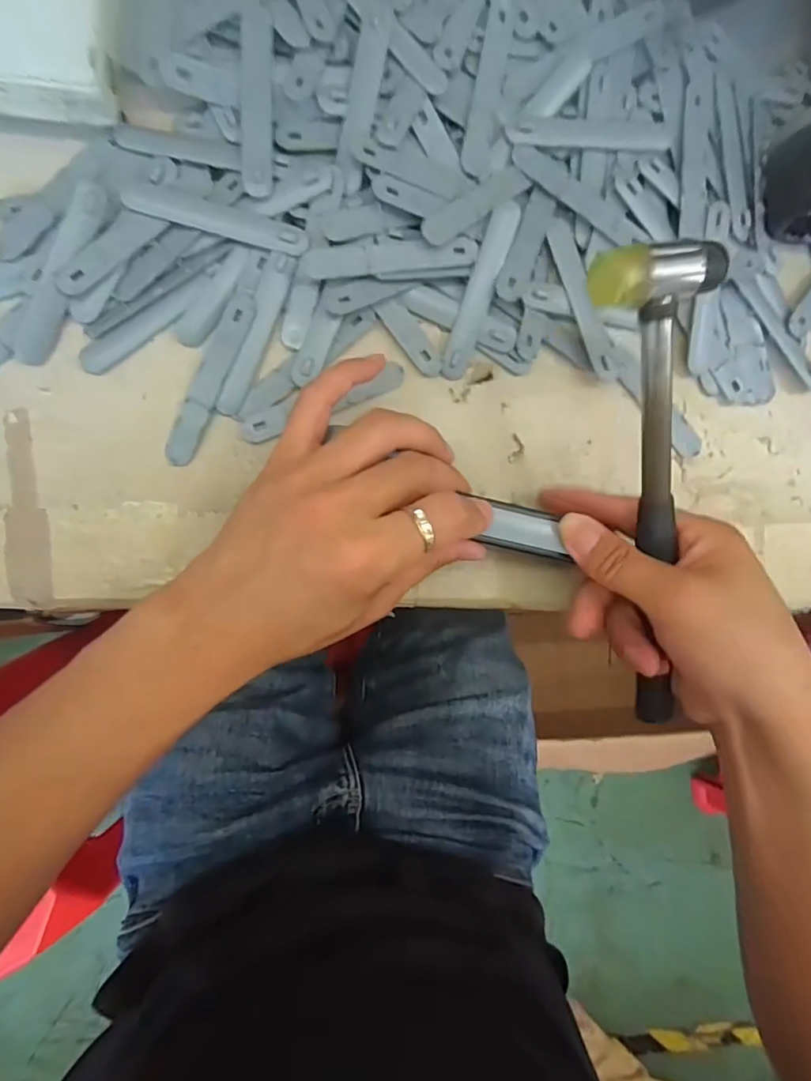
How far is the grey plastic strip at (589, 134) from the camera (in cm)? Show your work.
Edges: (506, 133), (672, 136)
Actual size ≈ 9.4 cm
Size in pixels = √((672 − 506)² + (136 − 133)²) = 166 px
Focal length ≈ 540 px
Depth = focal length × actual size / size in pixels = 540 × 9.4 / 166 = 30.6 cm
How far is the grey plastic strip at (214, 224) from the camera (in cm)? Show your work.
Edges: (121, 191), (307, 247)
Actual size ≈ 10.2 cm
Size in pixels = √((307 − 121)² + (247 − 191)²) = 194 px
Depth = focal length × actual size / size in pixels = 540 × 10.2 / 194 = 28.4 cm
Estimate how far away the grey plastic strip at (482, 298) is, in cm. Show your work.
Edges: (511, 201), (450, 380)
Actual size ≈ 10.6 cm
Size in pixels = √((511 − 450)² + (380 − 201)²) = 189 px
Depth = focal length × actual size / size in pixels = 540 × 10.6 / 189 = 30.3 cm
